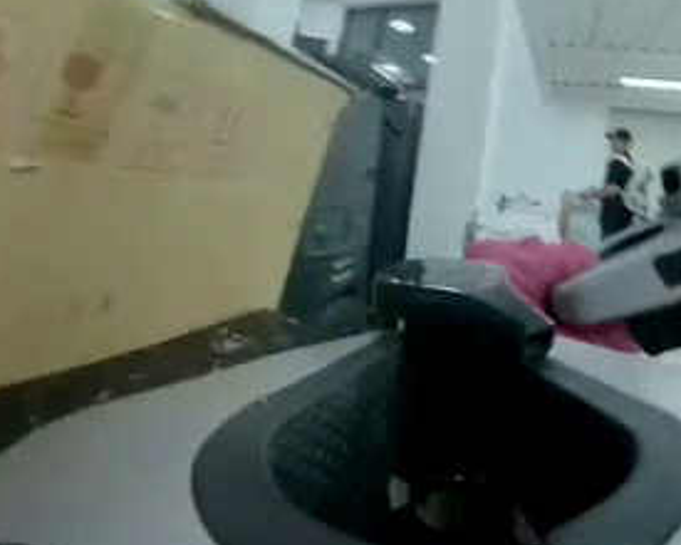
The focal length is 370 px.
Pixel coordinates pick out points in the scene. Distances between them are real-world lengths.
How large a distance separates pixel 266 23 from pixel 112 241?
0.484 metres

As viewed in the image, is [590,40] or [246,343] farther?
[590,40]

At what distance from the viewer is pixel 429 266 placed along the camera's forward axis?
0.108 m

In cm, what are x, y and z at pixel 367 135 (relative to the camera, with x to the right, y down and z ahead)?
(7.4, -42.1, 110.7)

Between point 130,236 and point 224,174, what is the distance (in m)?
0.092

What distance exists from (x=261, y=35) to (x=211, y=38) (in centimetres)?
4.5

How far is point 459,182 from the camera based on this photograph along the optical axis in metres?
1.214

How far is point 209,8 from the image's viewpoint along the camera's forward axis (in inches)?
8.71

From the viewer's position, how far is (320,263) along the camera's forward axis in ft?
3.372

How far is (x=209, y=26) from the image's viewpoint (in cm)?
23.3

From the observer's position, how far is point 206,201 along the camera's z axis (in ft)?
1.032

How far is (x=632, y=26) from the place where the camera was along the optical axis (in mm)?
2494

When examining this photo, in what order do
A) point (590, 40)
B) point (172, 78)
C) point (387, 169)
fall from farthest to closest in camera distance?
point (590, 40), point (387, 169), point (172, 78)

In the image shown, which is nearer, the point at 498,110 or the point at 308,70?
the point at 308,70

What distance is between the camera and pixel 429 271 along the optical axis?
106mm

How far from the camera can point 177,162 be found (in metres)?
0.273

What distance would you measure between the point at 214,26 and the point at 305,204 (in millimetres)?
236

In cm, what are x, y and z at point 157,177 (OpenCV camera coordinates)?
(-13.6, -6.2, 26.6)

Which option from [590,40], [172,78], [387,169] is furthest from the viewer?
[590,40]

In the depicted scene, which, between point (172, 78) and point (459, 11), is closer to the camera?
point (172, 78)

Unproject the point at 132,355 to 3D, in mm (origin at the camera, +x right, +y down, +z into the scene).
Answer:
(-166, 72, 307)

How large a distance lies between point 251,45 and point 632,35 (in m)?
4.665

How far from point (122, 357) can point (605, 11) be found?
4.268 metres
